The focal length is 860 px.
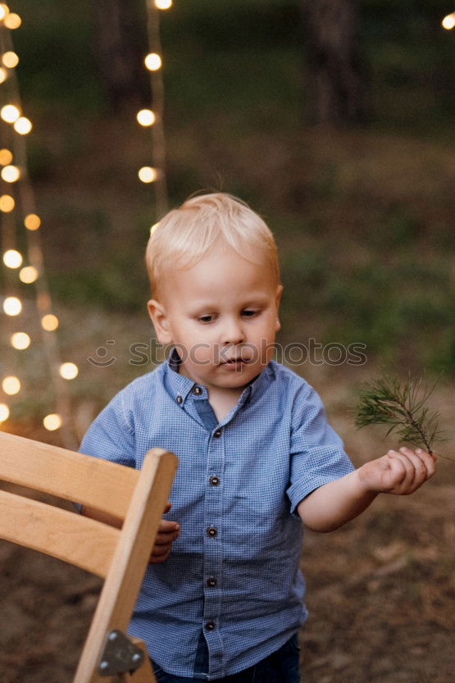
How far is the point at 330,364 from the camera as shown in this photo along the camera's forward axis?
191 inches

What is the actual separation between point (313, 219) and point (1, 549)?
172 inches

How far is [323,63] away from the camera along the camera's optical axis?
7263 mm

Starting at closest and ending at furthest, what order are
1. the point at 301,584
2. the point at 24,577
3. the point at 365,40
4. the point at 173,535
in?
1. the point at 173,535
2. the point at 301,584
3. the point at 24,577
4. the point at 365,40

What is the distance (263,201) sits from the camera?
23.1ft

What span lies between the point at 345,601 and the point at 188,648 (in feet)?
4.15

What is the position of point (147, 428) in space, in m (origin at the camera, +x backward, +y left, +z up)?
(-1.61, 0.15, -0.16)

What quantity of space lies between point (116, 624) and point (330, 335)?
3994 millimetres

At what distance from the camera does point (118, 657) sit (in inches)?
45.5

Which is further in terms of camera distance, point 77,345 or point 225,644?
point 77,345

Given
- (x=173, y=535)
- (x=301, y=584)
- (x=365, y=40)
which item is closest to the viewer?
(x=173, y=535)

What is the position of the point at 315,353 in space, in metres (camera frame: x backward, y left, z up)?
(-4.95, -0.50, -0.07)

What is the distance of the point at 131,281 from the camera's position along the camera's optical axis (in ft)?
19.7

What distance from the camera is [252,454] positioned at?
62.2 inches

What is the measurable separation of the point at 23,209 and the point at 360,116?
3000 millimetres

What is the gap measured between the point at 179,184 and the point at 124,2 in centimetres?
171

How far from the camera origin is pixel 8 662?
2.47m

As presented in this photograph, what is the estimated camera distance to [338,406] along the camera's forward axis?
4.16m

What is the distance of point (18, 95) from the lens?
30.6 ft

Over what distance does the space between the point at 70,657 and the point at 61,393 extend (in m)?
1.69

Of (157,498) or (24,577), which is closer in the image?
(157,498)

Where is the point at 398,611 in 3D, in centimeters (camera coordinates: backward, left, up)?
(-263, -53, -83)

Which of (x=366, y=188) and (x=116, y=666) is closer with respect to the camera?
(x=116, y=666)
